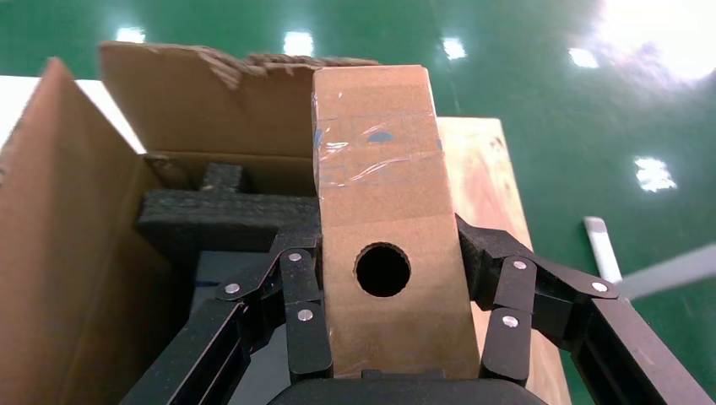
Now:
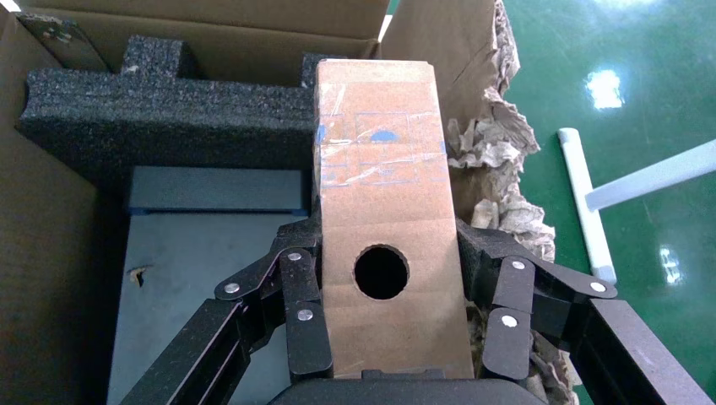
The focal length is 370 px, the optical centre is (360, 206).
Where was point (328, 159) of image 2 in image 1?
moved
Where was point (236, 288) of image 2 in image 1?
on the gripper
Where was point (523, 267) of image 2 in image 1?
on the gripper
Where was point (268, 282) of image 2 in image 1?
on the gripper
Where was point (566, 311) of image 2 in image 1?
on the gripper
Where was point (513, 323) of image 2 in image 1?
on the gripper
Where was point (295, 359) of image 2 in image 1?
on the gripper
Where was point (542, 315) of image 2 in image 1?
on the gripper
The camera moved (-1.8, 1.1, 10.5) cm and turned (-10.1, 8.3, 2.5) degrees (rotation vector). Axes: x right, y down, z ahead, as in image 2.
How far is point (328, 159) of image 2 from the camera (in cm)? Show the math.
In image 1: it moved, so can't triangulate
Depth ≈ 13.7 cm
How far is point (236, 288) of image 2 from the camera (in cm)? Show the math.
In image 1: it moves with the camera, so can't triangulate
Depth ≈ 10.3 cm
